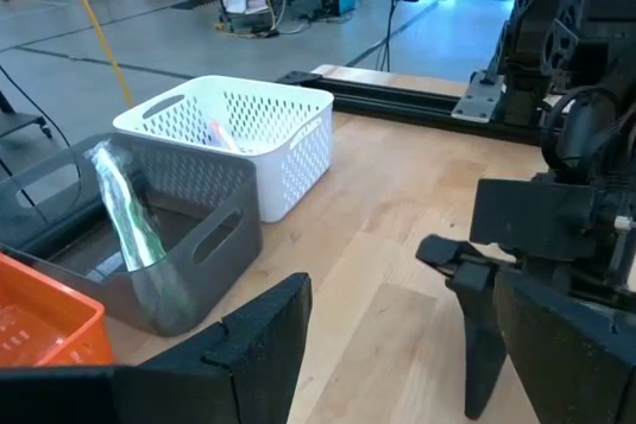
- How far is the orange basket at (43, 326) displaced sideways from the gripper fingers?
(A) 25.7 centimetres to the left (B) 25.7 centimetres to the right
- (A)
- What's the camera's distance to the orange basket at (43, 326)?
(A) 60.7 centimetres (B) 29.2 centimetres (C) 126.2 centimetres
- (B)
